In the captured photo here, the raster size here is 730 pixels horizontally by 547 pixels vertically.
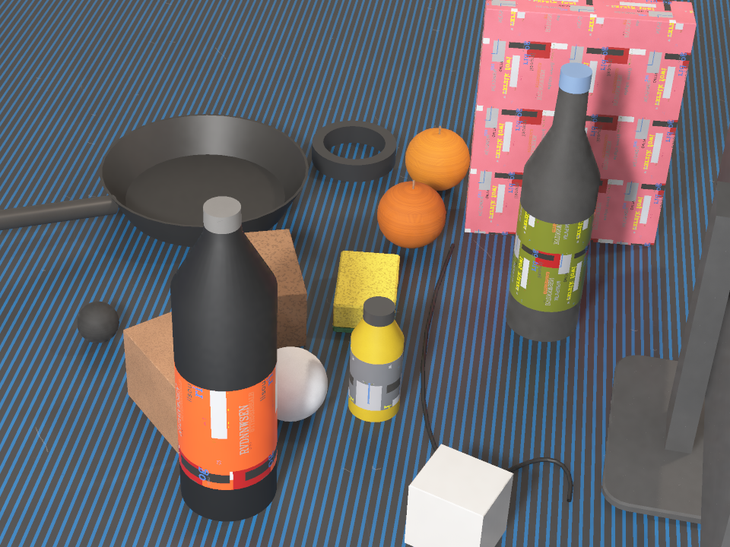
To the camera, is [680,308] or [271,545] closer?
[271,545]

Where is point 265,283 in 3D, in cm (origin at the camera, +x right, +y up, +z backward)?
(-8.1, -0.8, -119.2)

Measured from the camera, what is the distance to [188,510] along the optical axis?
132.2cm

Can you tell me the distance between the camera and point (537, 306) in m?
1.508

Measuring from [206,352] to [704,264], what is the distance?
0.437 metres

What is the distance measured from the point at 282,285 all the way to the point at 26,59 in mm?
686

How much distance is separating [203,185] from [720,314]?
687mm

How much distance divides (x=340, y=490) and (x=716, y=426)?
34.7 cm

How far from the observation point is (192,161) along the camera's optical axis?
1778mm

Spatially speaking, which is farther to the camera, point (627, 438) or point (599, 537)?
point (627, 438)

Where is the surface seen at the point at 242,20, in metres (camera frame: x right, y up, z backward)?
(-0.175, 0.361, -2.087)

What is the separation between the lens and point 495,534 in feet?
4.224

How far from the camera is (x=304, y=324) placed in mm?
1495

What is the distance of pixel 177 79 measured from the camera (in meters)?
1.945

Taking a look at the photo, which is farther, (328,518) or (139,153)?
(139,153)

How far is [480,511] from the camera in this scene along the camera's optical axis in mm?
1235

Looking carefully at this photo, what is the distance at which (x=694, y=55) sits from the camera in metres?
2.055
